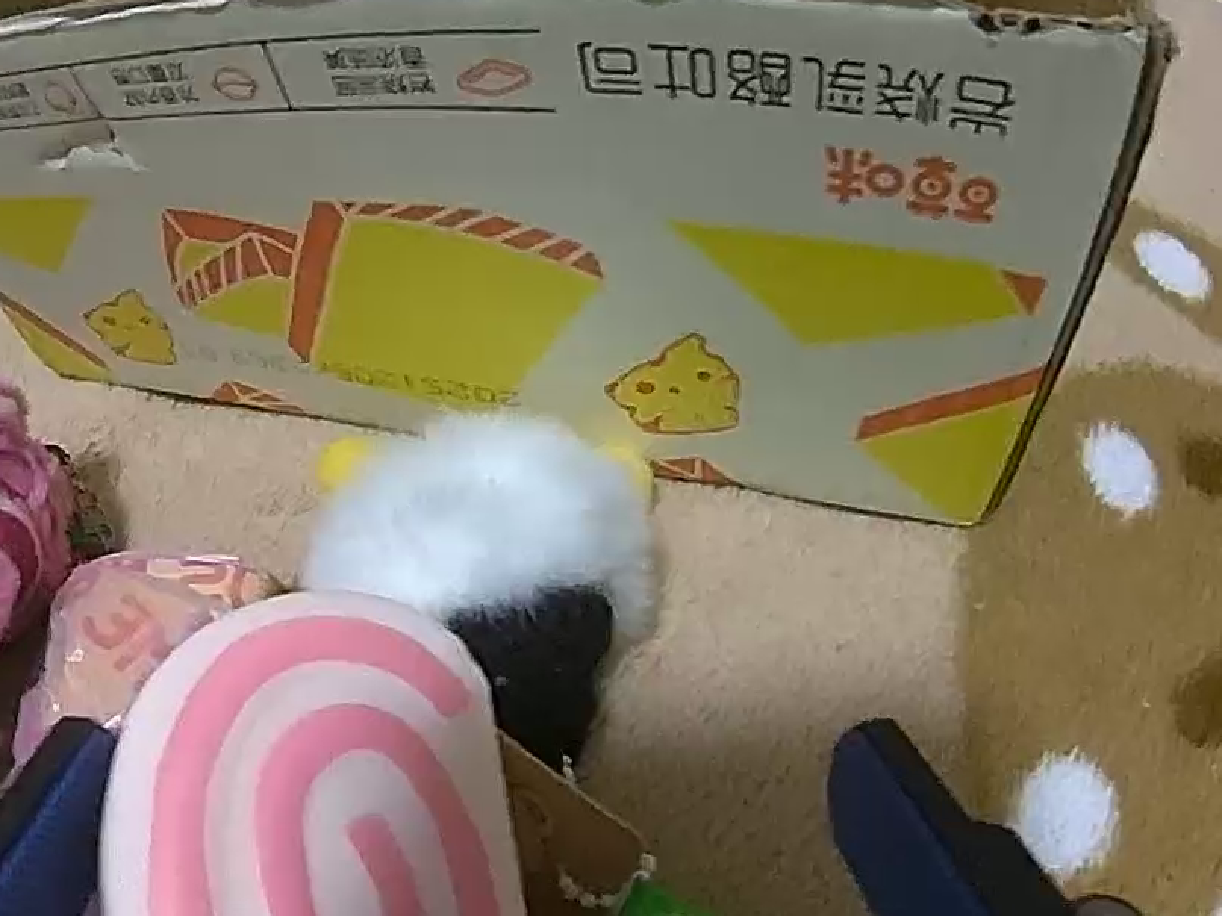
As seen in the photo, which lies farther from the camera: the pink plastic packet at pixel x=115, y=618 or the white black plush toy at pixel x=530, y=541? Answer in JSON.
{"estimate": "pink plastic packet"}
